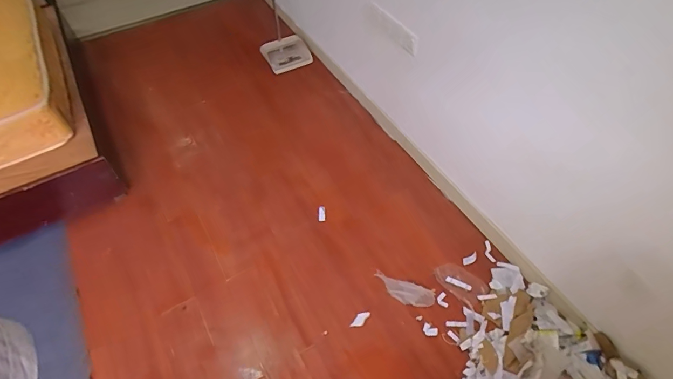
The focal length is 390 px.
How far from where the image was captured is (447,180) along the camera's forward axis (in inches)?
70.83

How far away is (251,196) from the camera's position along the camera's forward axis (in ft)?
5.969

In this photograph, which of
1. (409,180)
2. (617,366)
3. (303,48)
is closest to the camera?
(617,366)

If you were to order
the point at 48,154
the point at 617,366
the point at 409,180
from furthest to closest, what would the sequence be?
the point at 409,180
the point at 48,154
the point at 617,366

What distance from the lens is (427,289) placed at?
1479 millimetres

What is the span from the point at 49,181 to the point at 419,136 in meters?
1.831

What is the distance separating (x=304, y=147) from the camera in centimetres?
200.2

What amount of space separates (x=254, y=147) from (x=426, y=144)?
100.3 cm

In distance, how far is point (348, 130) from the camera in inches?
82.50

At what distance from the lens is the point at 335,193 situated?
5.890ft

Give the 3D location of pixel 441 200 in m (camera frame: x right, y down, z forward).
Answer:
(0.479, 0.050, 1.762)

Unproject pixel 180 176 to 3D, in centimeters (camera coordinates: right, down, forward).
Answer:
(-76.8, -6.5, 189.9)

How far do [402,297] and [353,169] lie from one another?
67.8 centimetres

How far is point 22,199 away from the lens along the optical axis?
150.6 centimetres

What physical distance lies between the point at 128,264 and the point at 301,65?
59.89 inches

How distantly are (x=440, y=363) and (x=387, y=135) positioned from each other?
3.717ft

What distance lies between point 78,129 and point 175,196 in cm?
47.1

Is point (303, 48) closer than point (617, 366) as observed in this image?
No

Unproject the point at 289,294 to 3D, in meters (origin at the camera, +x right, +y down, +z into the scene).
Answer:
(-0.185, 0.416, 1.531)

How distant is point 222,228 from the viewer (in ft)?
5.607

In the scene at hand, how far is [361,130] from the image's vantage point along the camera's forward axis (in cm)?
208.9

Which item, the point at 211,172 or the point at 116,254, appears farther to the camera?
the point at 211,172

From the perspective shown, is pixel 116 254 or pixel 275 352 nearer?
pixel 275 352
